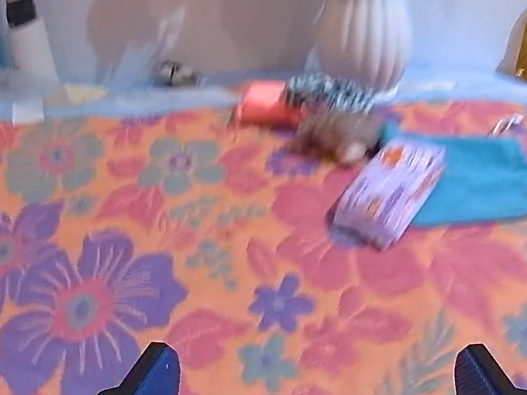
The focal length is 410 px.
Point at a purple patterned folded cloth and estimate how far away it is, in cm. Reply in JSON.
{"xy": [388, 193], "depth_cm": 23.5}
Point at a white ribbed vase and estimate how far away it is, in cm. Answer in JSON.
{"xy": [364, 36], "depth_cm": 32.7}
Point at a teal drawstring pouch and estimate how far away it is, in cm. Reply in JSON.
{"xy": [485, 183], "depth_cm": 27.9}
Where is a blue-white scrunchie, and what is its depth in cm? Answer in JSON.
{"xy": [328, 93], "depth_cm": 29.4}
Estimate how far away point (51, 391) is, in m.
0.158
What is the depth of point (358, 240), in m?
0.241
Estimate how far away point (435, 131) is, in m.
0.338
